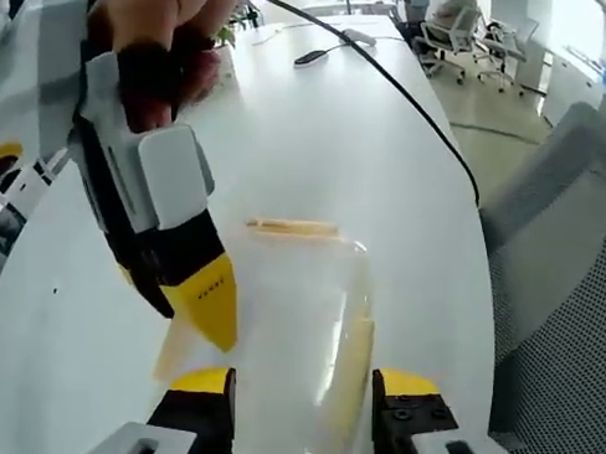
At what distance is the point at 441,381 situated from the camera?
154 millimetres

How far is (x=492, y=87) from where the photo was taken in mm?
2117

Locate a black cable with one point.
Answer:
(399, 86)

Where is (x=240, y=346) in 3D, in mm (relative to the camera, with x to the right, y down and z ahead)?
(-54, 100, 202)

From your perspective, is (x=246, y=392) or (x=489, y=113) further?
(x=489, y=113)

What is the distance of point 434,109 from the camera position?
372mm

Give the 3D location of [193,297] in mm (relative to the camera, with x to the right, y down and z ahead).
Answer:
(-45, 28, 99)

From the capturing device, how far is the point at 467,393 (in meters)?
0.142

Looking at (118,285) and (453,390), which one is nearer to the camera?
(453,390)

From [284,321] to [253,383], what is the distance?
59 millimetres

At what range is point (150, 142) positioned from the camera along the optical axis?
7.0 cm

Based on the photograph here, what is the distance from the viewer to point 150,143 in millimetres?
70

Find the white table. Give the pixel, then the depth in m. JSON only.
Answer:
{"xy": [323, 153], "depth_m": 0.336}

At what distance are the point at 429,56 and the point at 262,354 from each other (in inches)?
127.59

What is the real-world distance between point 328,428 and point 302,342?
2.89 inches

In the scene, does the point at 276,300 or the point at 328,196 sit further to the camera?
the point at 328,196

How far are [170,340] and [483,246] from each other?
32.0 centimetres

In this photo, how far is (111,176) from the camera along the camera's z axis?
0.107 m

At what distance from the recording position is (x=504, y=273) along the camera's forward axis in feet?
0.683

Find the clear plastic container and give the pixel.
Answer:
[292,314]
